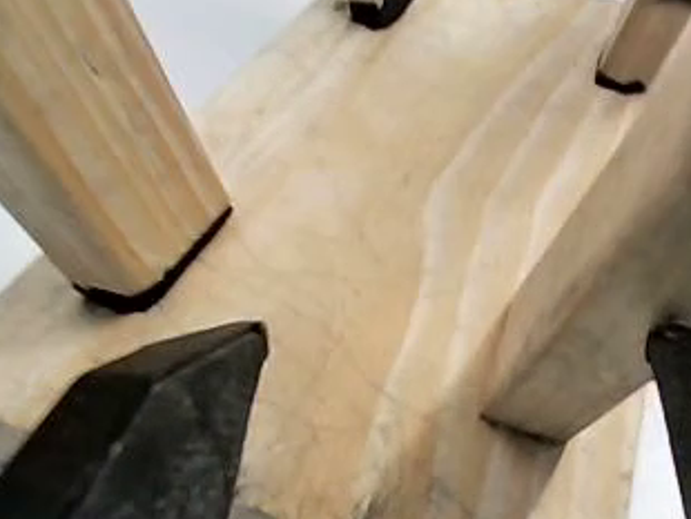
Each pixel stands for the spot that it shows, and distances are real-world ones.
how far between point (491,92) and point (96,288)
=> About 140 mm.
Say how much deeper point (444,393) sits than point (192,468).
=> Just about 57 mm.
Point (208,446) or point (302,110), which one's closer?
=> Point (208,446) is closer to the camera.
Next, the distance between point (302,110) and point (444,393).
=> The distance is about 109 mm.
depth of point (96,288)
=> Somewhere near 143 mm.
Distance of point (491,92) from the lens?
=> The depth is 221 mm.
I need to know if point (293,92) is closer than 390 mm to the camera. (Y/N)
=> Y
